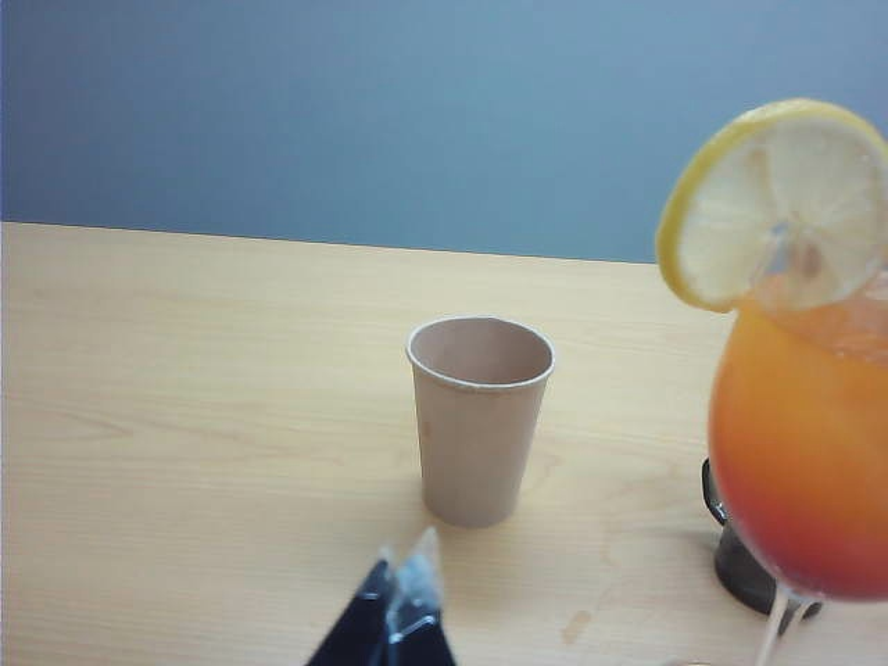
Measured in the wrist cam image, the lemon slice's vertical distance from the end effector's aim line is 3.5 centimeters up.
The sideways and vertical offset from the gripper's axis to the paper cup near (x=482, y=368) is 2.2 centimeters to the right and 10.7 centimeters down.
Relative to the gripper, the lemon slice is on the right.
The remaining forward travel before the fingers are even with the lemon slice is 8.4 centimeters.
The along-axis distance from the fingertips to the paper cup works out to 23.2 centimeters.
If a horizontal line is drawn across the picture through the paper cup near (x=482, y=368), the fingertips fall below it.
